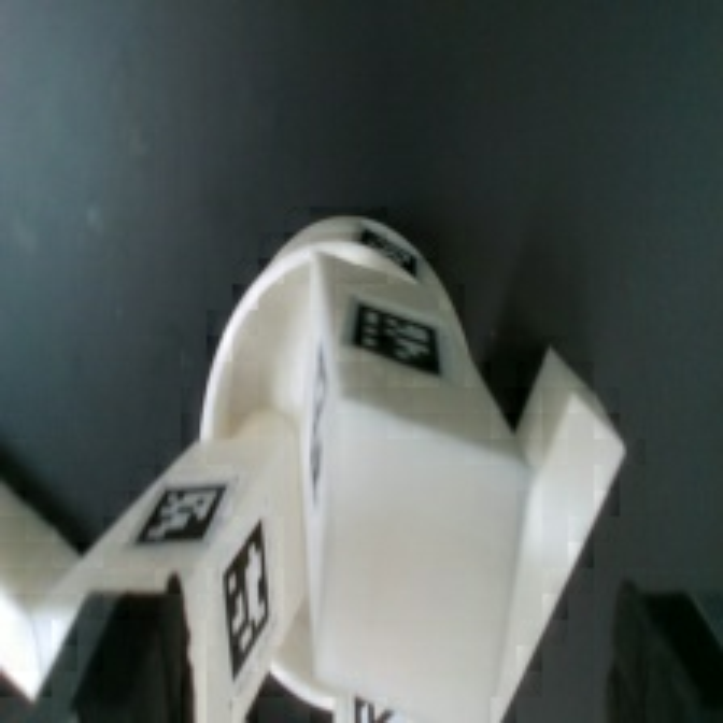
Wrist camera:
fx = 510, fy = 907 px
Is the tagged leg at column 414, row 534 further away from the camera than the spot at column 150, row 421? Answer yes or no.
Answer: No
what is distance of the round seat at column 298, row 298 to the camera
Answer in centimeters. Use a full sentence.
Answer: The round seat at column 298, row 298 appears at a camera distance of 18.9 centimeters.
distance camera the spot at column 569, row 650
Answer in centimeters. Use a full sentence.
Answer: The distance between the lens and the spot at column 569, row 650 is 21.2 centimeters.
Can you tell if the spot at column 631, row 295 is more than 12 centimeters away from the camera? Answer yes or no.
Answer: Yes
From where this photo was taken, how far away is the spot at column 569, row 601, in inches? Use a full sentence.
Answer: The estimated depth of the spot at column 569, row 601 from the camera is 8.2 inches.
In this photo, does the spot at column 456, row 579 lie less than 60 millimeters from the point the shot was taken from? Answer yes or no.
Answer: No
